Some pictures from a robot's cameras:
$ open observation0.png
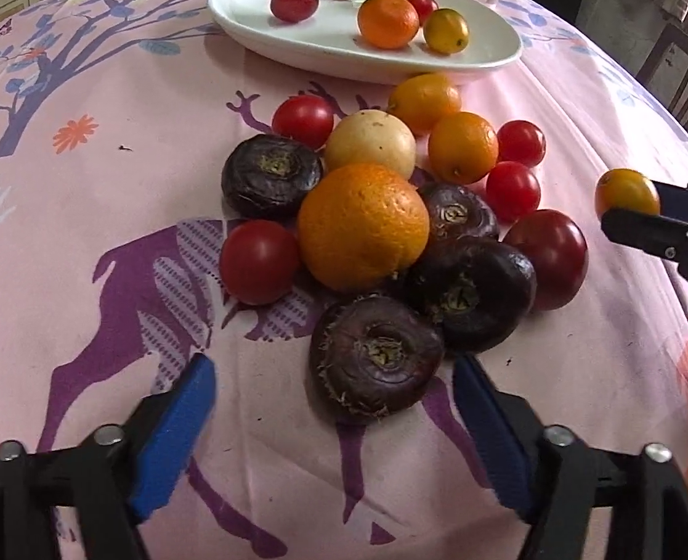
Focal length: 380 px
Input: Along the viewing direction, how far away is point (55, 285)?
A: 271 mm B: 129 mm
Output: B
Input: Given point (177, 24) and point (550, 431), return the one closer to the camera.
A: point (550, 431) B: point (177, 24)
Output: A
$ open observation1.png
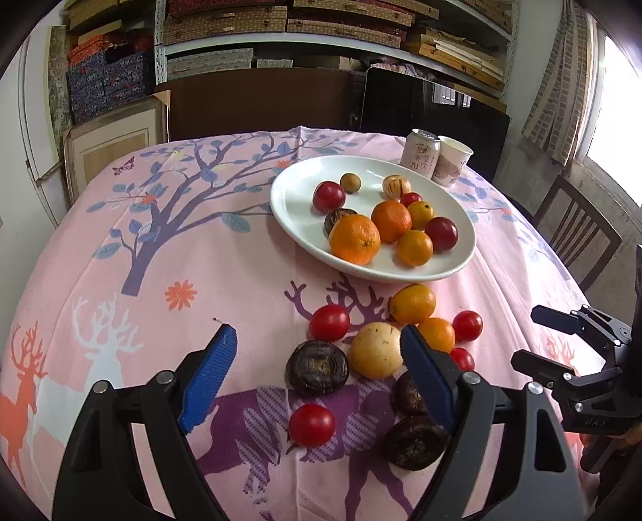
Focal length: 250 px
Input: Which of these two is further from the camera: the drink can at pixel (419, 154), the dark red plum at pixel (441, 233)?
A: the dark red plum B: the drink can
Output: B
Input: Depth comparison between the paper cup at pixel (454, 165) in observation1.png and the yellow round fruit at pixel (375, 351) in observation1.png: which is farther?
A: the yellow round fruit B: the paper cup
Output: B
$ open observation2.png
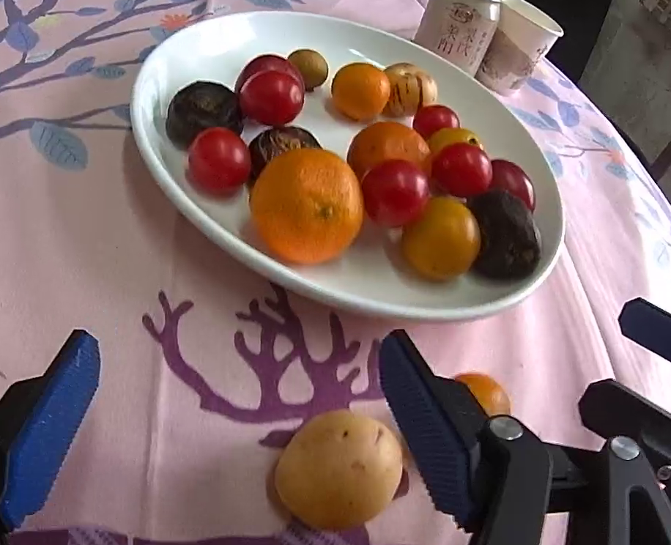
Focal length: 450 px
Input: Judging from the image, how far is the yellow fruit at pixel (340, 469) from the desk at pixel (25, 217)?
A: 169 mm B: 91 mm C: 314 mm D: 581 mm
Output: A
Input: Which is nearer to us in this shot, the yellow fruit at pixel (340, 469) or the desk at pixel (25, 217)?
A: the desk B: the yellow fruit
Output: B
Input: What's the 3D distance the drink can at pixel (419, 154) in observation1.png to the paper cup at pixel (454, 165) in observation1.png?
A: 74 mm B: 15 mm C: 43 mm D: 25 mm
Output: A
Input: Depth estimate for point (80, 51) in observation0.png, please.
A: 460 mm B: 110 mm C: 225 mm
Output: C
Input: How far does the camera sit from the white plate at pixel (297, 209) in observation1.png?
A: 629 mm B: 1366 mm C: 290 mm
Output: C
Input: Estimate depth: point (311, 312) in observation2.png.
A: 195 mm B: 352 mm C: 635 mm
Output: A
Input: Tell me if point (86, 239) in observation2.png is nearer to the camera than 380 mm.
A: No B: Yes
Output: B
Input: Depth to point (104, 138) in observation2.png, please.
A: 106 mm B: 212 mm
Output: B
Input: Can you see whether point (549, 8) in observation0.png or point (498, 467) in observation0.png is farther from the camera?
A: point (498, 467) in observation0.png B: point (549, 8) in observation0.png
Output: B
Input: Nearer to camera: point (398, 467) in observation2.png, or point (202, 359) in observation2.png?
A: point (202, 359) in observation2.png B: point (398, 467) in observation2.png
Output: B
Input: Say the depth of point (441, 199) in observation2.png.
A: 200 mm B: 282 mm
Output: A
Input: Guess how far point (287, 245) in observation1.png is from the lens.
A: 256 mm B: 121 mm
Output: A
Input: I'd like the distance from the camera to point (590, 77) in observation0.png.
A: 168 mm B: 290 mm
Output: B
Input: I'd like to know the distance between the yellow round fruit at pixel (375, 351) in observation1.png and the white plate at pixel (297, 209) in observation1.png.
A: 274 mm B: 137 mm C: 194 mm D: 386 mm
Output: C
